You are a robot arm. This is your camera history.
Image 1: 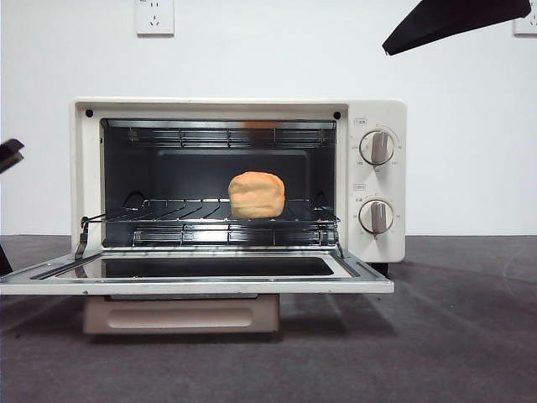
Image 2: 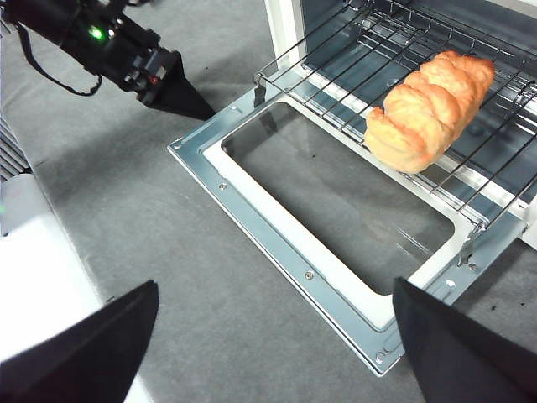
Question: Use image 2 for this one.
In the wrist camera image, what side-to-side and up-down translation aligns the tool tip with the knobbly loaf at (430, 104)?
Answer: Right: 0.106 meters and up: 0.039 meters

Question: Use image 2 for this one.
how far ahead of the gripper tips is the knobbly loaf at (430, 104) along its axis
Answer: 0.164 meters

